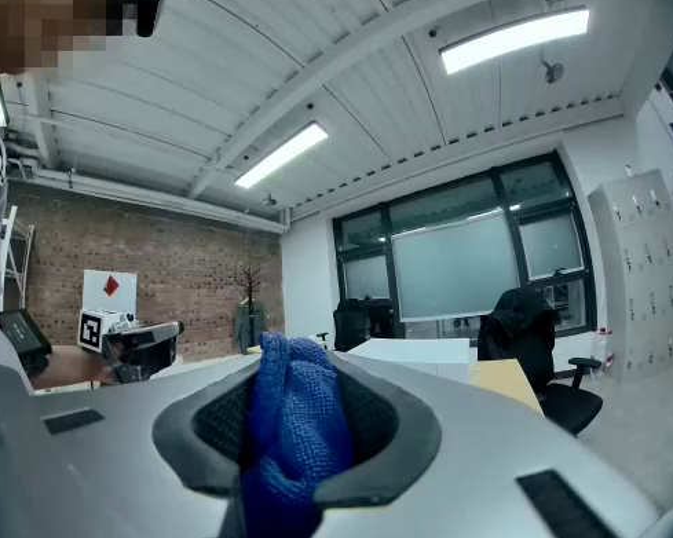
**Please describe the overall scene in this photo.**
The photo shows an office-like room with a brick wall, a large dark-framed window, black office chairs and pale lockers. In the foreground, a blue cloth sits in the dark opening of a grey device. Part of a person is visible at the left, along with another device bearing a black-and-white square marker.

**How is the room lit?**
By bright ceiling light panels

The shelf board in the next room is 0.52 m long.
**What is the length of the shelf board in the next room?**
The shelf board in the next room is 0.52 m long.

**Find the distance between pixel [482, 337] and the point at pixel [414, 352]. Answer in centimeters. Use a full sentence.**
Between pixel [482, 337] and the point at pixel [414, 352], the distance is 83 centimetres.

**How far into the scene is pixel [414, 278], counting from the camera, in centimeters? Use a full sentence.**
Along the camera's viewing axis, pixel [414, 278] is 309 centimetres out.

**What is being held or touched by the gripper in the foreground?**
A bunched-up blue cloth

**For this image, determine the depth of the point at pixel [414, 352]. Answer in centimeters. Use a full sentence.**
Relative to the camera, the point at pixel [414, 352] sits at a depth of 75 centimetres.

